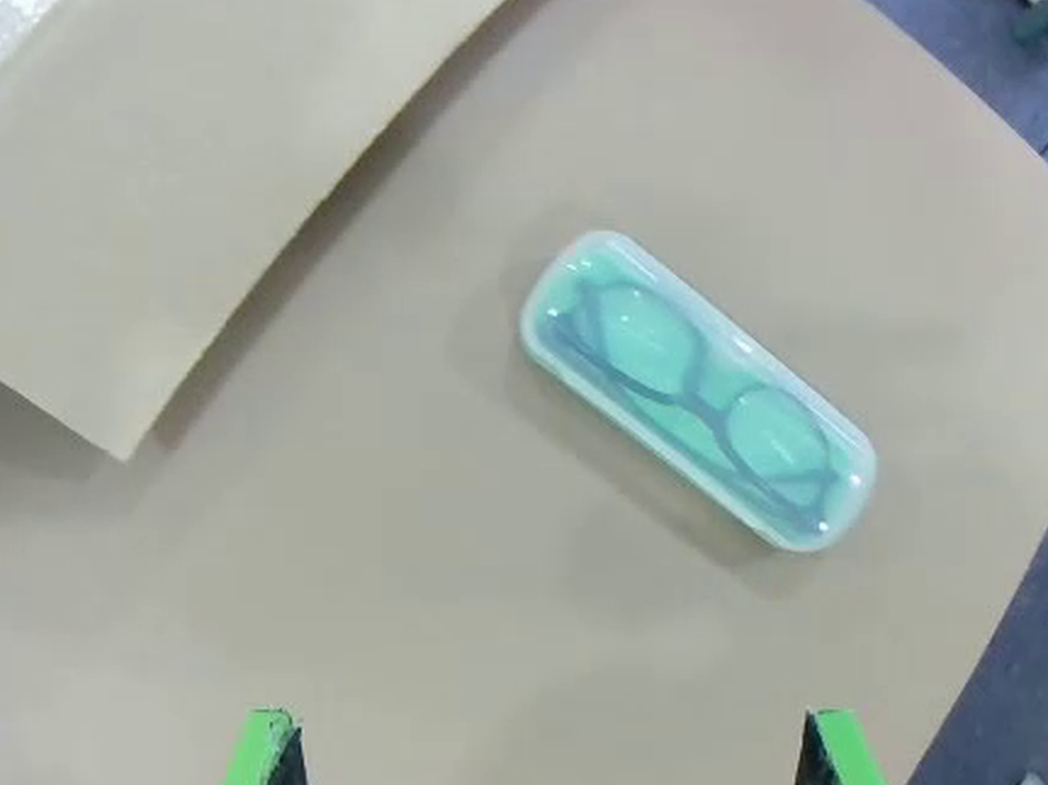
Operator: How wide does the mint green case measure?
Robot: Approx. 6.0 centimeters.
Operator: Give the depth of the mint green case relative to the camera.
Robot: Approx. 33.5 centimeters.
